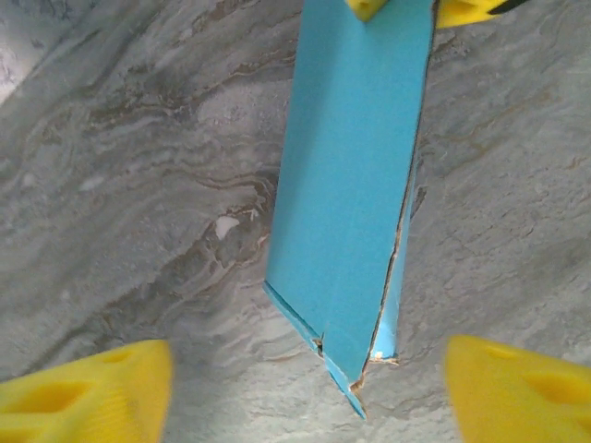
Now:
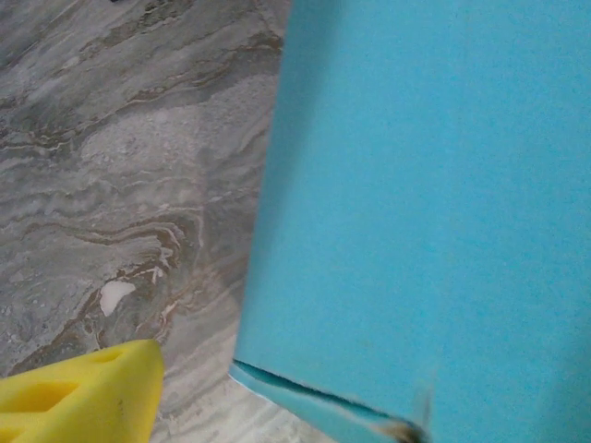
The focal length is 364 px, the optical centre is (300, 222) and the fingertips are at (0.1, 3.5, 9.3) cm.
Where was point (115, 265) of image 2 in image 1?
[225, 205]
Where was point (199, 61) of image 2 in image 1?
[288, 40]
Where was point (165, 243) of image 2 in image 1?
[260, 192]
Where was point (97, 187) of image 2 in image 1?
[210, 145]
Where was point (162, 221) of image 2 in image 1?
[258, 175]
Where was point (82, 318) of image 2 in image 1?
[204, 240]
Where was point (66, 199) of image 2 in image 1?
[189, 152]
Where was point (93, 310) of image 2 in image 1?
[211, 235]
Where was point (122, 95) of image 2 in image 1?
[227, 67]
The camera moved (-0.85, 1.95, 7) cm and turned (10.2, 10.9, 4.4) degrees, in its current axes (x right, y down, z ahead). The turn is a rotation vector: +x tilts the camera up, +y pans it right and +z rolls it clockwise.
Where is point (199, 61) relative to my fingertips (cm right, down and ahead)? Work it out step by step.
Same point in image 1: (288, 40)
Lens distortion: small
With the camera's turn undone = (288, 40) rotated by (-10.2, -10.9, -4.4) degrees = (209, 115)
Parallax in y = 115 − 61 = 54 px
Pixels from centre = 115 − 222 = -107 px
Depth = (focal length × move down − pixels from centre × move ahead) ÷ parallax = (364 × 1.95 − (-107) × 7) ÷ 54 = (709.8 − (-749)) ÷ 54 = 1458.8 ÷ 54 = 27.0 cm
Right of the camera = (x − centre x) × depth ÷ focal length = (199 − 300) × 27.0 ÷ 364 = -7.5 cm
Down from the camera = (y − centre y) × depth ÷ focal length = (61 − 222) × 27.0 ÷ 364 = -11.9 cm
From the fingertips = (right, down, depth) − fingertips = (-7.5, -11.9, 27.0) − (0.1, 3.5, 9.3) = (-7.6, -15.4, 17.7) cm
If I closed now, would that point be between the fingertips? no
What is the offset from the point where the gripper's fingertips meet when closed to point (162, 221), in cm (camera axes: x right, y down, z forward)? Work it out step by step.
Same point in image 1: (258, 175)
Lens distortion: small
With the camera's turn undone = (258, 175) rotated by (-10.2, -10.9, -4.4) degrees = (185, 246)
Parallax in y = 246 − 221 = 25 px
Pixels from centre = 246 − 222 = 24 px
Depth = (focal length × move down − pixels from centre × move ahead) ÷ parallax = (364 × 1.95 − 24 × 7) ÷ 25 = (709.8 − 168) ÷ 25 = 541.8 ÷ 25 = 21.7 cm
Right of the camera = (x − centre x) × depth ÷ focal length = (162 − 300) × 21.7 ÷ 364 = -8.2 cm
Down from the camera = (y − centre y) × depth ÷ focal length = (221 − 222) × 21.7 ÷ 364 = -0.1 cm
From the fingertips = (right, down, depth) − fingertips = (-8.2, -0.1, 21.7) − (0.1, 3.5, 9.3) = (-8.3, -3.6, 12.4) cm
If I closed now, would that point be between the fingertips? no
